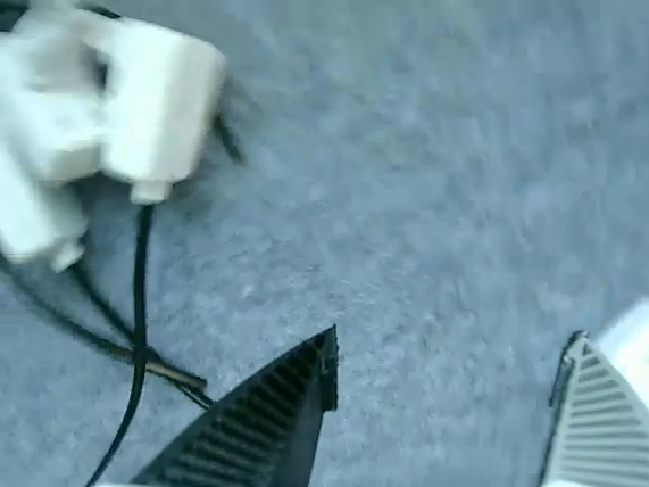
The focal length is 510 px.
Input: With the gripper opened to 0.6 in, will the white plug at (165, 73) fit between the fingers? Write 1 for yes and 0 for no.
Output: 0
